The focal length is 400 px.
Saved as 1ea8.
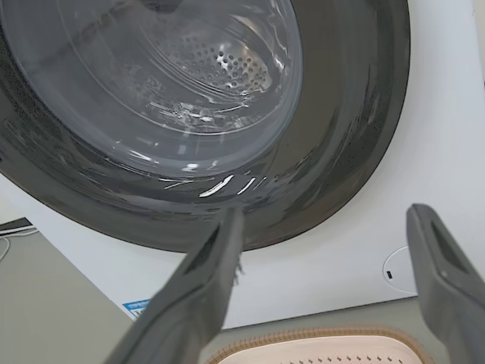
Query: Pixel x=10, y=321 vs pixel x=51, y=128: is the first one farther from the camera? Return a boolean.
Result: True
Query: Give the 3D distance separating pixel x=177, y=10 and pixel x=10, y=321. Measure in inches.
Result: Approx. 41.6 in
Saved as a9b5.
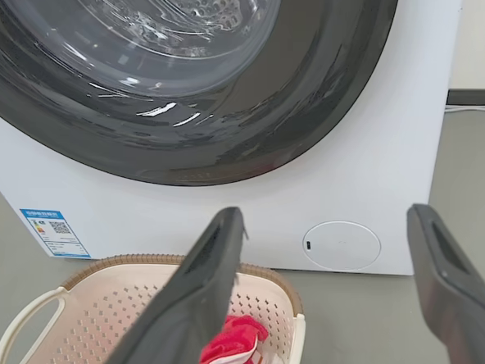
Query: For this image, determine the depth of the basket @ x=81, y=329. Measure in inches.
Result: Approx. 21.6 in
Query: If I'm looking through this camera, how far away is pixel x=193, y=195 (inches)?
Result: Approx. 23.6 in
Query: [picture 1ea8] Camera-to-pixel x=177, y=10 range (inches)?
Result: Approx. 18.0 in
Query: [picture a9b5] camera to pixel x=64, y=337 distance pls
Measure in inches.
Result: Approx. 20.7 in
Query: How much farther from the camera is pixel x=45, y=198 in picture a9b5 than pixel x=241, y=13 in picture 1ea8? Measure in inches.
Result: 9.1 in
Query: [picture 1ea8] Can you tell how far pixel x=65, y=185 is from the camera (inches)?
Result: Approx. 21.6 in
